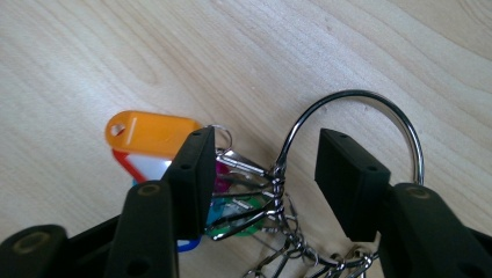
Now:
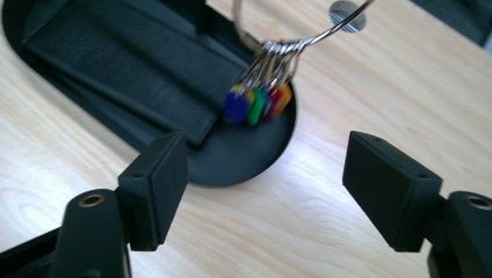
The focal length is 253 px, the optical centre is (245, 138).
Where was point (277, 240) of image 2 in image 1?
[425, 49]
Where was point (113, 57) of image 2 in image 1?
out of view
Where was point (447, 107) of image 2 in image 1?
out of view
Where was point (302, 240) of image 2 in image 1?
[468, 55]
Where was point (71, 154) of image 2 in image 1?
out of view
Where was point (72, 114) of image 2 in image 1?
out of view
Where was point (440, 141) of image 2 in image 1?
out of view
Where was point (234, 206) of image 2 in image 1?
out of view
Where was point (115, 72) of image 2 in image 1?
out of view
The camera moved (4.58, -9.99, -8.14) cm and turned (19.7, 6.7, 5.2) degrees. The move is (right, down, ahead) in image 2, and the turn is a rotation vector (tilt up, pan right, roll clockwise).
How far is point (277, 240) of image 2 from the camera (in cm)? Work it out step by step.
Match in image 1: (425, 49)
Lens distortion: small
With the camera's turn undone = (425, 49) rotated by (-19.7, -6.7, -5.2) degrees = (370, 130)
Parallax in y = 130 - 240 = -110 px
Pixels from centre = 130 - 138 = -8 px
Depth = (focal length * move down - pixels from centre * move ahead) / parallax = (253 * (-9.99) - (-8) * (-8.14)) / (-110) = (-2527.47 - 65.12) / (-110) = -2592.59 / (-110) = 23.6 cm
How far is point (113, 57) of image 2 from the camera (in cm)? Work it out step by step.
Match in image 1: out of view, so can't triangulate
Depth ~ 23.9 cm
